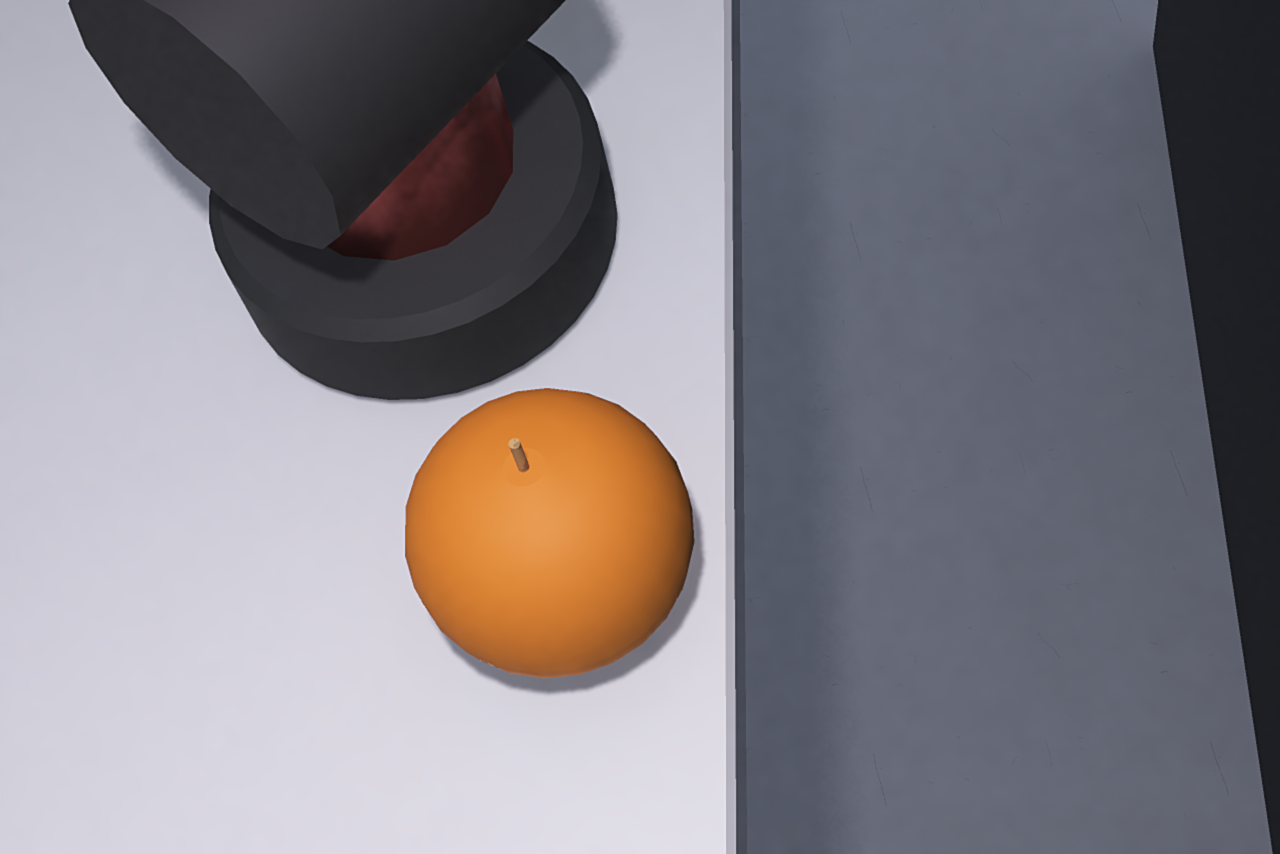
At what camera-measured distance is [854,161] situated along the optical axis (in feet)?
5.376

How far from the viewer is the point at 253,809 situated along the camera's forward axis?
0.449 metres

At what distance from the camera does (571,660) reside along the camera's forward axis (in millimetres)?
423

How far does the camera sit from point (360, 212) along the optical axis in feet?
1.411

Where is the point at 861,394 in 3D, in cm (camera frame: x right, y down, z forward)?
(17.2, -2.5, 152.3)

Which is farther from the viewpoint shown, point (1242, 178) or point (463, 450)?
point (1242, 178)

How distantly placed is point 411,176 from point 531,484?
8.8 centimetres

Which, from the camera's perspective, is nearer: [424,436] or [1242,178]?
[424,436]

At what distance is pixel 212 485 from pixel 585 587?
0.426 ft

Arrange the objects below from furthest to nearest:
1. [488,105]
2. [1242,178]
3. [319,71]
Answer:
[1242,178]
[488,105]
[319,71]

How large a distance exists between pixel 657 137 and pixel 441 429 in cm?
10.4

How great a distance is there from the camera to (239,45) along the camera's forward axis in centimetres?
39.4

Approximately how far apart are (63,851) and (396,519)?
0.358 ft

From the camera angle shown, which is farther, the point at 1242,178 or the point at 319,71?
the point at 1242,178

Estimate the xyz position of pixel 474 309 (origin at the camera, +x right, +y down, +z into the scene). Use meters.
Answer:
(-0.040, -0.028, 0.471)

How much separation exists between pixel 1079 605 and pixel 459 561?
1060mm

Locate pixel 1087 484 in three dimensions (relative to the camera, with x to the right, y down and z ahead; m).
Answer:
(0.333, 0.043, 1.456)

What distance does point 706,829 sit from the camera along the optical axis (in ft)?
1.414

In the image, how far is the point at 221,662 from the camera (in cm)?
46.9

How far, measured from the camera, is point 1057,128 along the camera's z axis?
5.334 ft

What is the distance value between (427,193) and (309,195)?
0.045m

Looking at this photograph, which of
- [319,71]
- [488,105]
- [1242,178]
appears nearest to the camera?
[319,71]

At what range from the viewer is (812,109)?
5.489 ft
